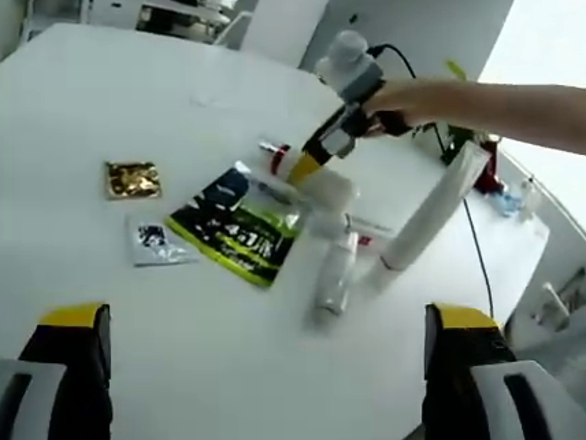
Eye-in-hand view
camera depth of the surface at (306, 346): 23cm
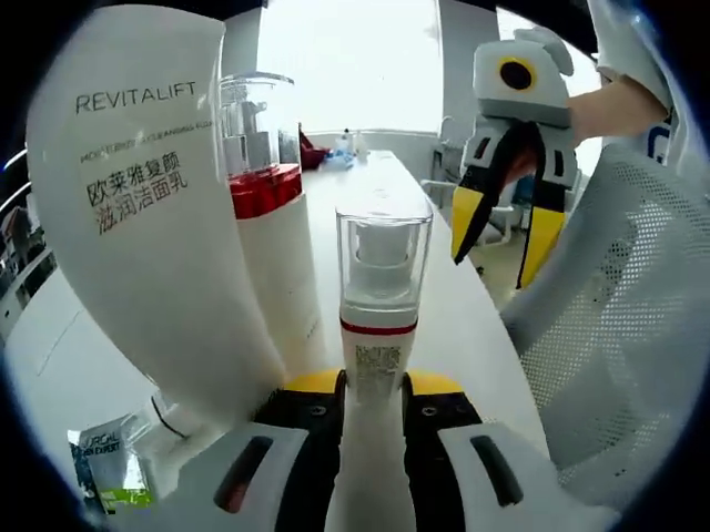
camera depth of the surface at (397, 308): 7cm
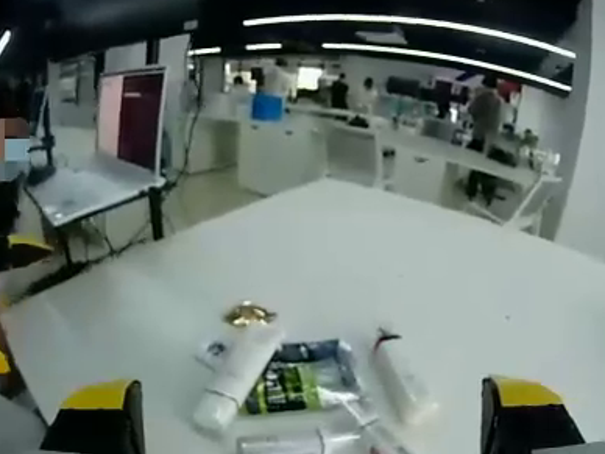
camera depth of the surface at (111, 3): 51cm
